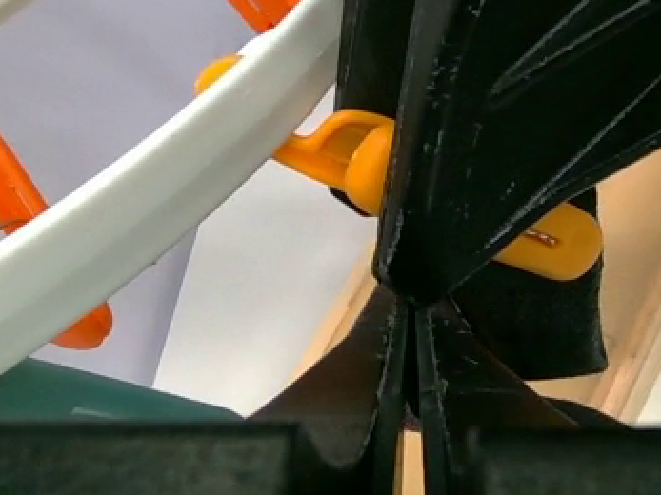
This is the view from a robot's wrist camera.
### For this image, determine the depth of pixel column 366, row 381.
9.3 centimetres.

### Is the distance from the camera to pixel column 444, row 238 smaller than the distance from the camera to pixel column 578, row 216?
Yes

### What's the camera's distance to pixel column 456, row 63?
Estimated at 9.3 centimetres.

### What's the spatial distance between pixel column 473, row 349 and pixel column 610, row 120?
They're about 4.2 centimetres apart.

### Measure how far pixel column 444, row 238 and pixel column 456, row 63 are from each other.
Straight line: 2.9 centimetres.

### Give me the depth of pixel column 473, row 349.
Its depth is about 10.2 centimetres.

